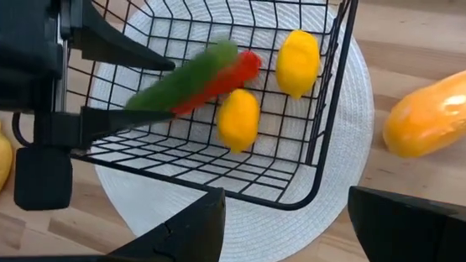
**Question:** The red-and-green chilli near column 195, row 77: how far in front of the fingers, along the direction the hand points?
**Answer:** 18.2 centimeters

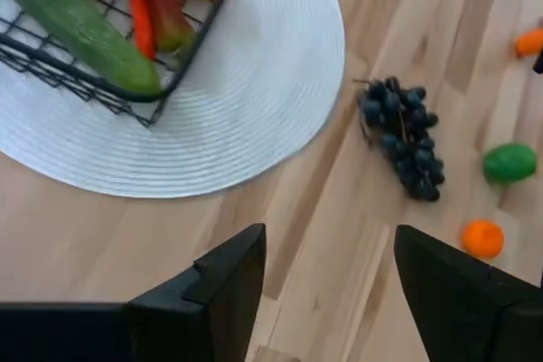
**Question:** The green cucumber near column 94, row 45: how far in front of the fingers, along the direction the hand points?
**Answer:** 18.6 centimeters

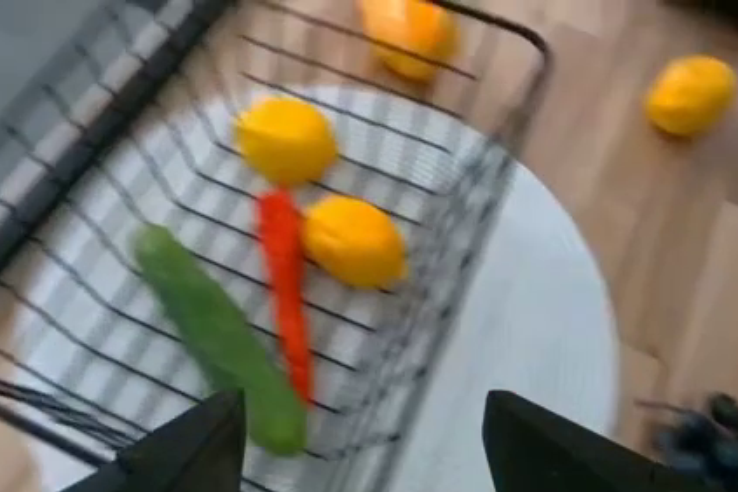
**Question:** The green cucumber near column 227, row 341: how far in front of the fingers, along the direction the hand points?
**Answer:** 19.9 centimeters

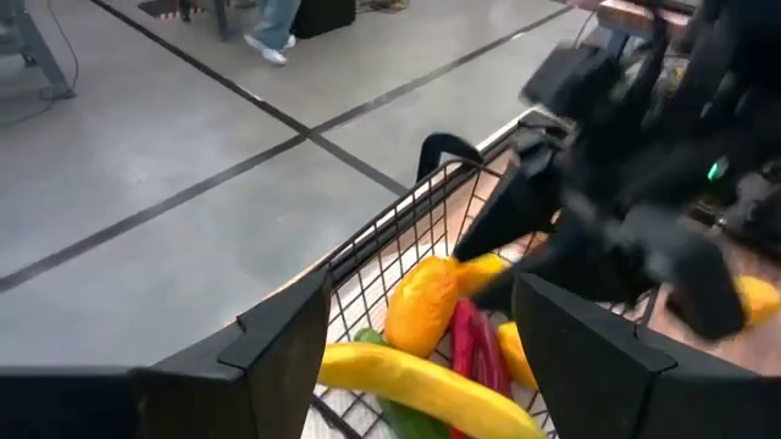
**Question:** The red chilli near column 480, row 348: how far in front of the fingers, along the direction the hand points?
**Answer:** 21.2 centimeters

